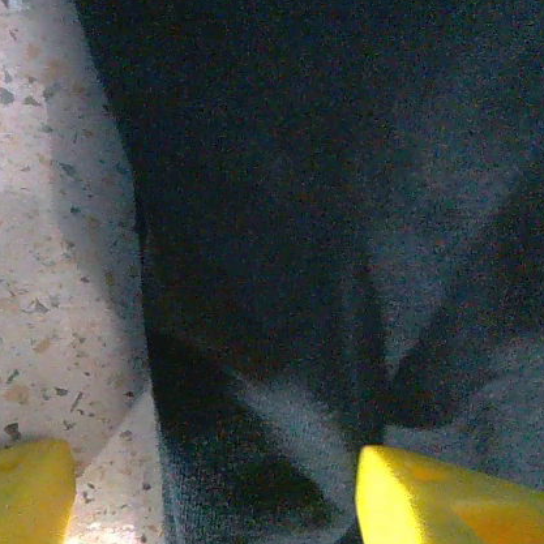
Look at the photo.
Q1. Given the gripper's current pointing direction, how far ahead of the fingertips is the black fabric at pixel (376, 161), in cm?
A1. about 4.8 centimeters

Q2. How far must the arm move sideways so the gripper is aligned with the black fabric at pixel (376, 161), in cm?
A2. right 3.6 centimeters

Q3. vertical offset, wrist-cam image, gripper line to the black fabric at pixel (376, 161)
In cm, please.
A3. up 4.6 centimeters

